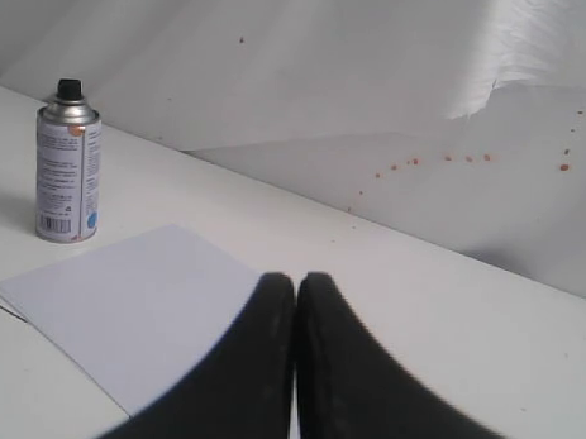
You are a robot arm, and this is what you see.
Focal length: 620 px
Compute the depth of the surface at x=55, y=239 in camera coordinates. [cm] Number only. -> 63.0
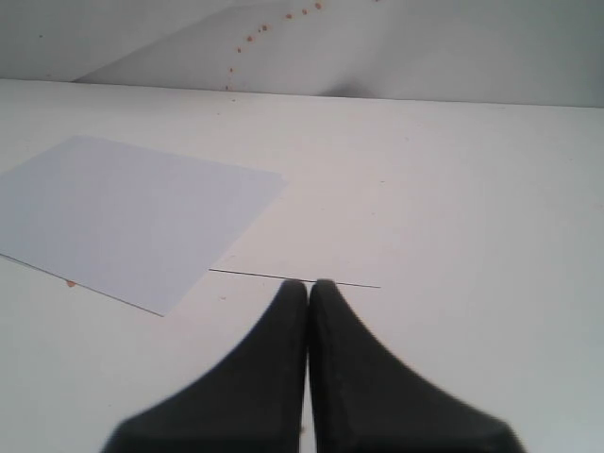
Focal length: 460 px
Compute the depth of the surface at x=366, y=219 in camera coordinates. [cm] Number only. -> 43.8
